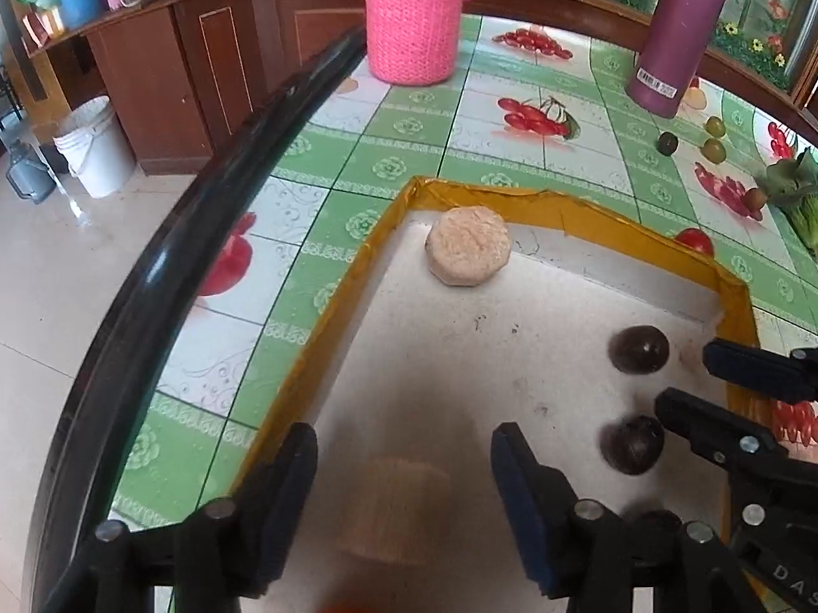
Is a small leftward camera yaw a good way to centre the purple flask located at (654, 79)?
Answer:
no
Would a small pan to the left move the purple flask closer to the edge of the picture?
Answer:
yes
